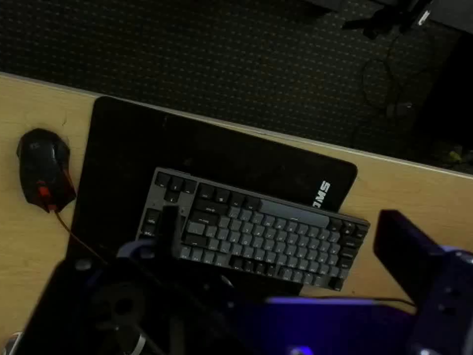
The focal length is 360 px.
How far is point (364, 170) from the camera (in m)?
0.577
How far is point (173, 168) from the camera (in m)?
0.530
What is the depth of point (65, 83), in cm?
127.3
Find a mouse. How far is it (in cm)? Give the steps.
Location: (45, 169)
Edges: (39, 128), (51, 211)
Apparent span = √((51 - 39)² + (211 - 128)²) = 84 px
Real span ≈ 11.7 cm
Depth = focal length × real span / apparent span = 360 × 11.7 / 84 = 50.1 cm
